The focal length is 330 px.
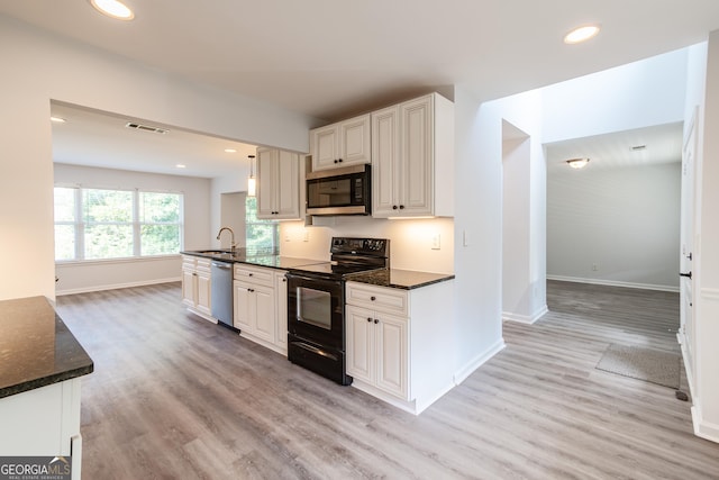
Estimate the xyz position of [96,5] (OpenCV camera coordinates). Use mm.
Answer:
(-1346, -1200, 1667)

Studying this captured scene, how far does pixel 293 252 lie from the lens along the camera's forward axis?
4113mm

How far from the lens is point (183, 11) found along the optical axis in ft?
5.72

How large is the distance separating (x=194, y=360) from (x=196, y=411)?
3.24 feet

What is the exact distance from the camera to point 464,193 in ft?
9.21

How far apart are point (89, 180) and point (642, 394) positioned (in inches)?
346

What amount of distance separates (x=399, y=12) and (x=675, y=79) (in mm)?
3776

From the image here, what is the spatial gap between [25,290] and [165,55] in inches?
64.6

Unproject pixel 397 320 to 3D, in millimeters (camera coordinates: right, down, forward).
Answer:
(263, 566, 2281)

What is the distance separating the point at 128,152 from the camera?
5117 millimetres

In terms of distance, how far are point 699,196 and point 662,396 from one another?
1.54 m

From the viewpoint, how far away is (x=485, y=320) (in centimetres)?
320

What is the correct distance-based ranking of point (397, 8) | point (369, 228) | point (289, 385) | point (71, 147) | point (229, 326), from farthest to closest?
point (71, 147) > point (229, 326) > point (369, 228) > point (289, 385) > point (397, 8)

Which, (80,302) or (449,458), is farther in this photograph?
(80,302)

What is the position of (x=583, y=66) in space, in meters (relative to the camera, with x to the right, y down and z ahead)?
(1.61, -1.24, 2.34)

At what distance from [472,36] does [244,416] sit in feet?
9.46

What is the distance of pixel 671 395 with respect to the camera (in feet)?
8.27

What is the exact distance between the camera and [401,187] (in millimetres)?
2666

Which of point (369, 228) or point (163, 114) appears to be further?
point (369, 228)

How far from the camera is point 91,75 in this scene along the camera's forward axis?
2051 mm

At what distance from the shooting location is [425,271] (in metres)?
2.86

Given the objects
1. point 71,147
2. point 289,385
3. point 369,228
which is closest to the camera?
point 289,385

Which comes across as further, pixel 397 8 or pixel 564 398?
pixel 564 398
